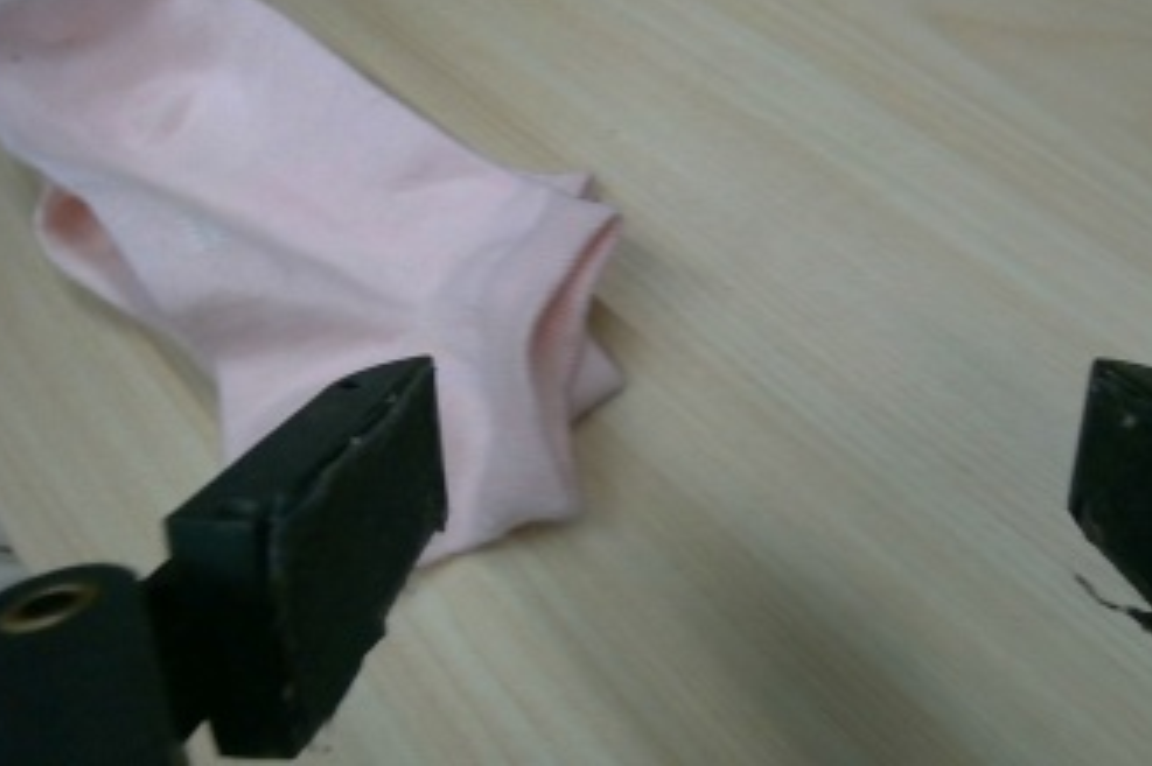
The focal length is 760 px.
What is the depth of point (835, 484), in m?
0.151
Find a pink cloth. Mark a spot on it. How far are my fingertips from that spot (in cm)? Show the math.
Where the fingertips would meet: at (751, 404), depth ≈ 11.2 cm
Pink cloth: at (267, 211), depth ≈ 18.7 cm
Ahead = object depth - fingertip depth = 18.7 - 11.2 = 7.5 cm
Right of the fingertips ≈ -11.4 cm
Down from the fingertips ≈ -4.2 cm
Distance = sqrt(ahead^2 + right^2 + down^2) = sqrt(7.5^2 + (-11.4)^2 + (-4.2)^2) = 14.3 cm
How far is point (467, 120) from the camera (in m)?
0.198
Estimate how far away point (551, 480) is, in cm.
15.2
